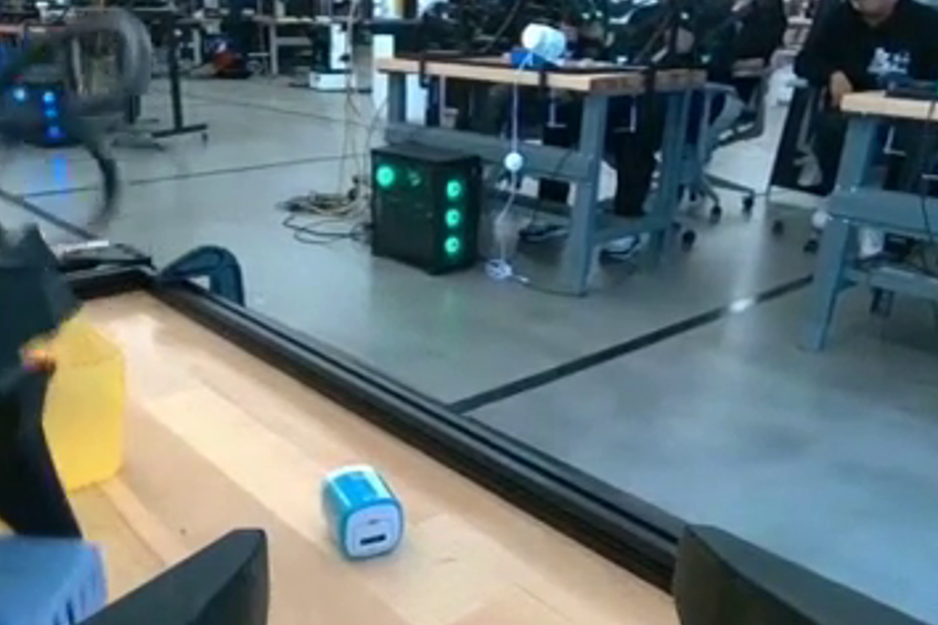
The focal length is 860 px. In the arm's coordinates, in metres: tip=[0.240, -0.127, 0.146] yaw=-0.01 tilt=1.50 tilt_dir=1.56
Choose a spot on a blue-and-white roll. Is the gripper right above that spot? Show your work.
Blue-and-white roll: at (361, 509)
Where the gripper would land: below the image
Offset right in the image ≈ -0.030 m
Offset up in the image ≈ 0.239 m
Image right, in the arm's axes = (cos(yaw), sin(yaw)) = (cos(-0.01), sin(-0.01)) = (1.000, -0.010)
Image up, in the arm's axes = (-sin(yaw), cos(yaw)) = (0.010, 1.000)
Move = offset right × image right + offset up × image up = -0.030 × (1.000, -0.010) + 0.239 × (0.010, 1.000) = (-0.028, 0.239) m
Goal = tip + move = (0.240, -0.127) + (-0.028, 0.239) = (0.212, 0.112) m
Length of the move = √((-0.028)² + 0.239²) = 0.241 m
Lined up (within 0.02 m)? 0.241 ≥ 0.02, so no
